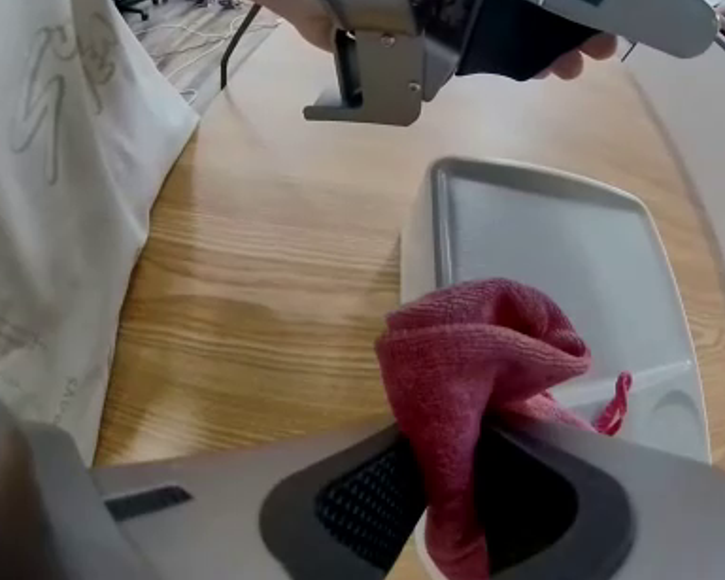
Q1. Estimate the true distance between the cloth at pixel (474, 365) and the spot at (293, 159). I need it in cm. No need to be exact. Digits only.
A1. 25

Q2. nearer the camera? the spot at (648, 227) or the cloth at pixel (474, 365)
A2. cloth at pixel (474, 365)

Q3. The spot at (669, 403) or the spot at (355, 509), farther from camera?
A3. spot at (669, 403)

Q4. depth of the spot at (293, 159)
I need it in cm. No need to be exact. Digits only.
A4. 26

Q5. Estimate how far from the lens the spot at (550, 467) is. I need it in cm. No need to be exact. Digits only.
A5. 6

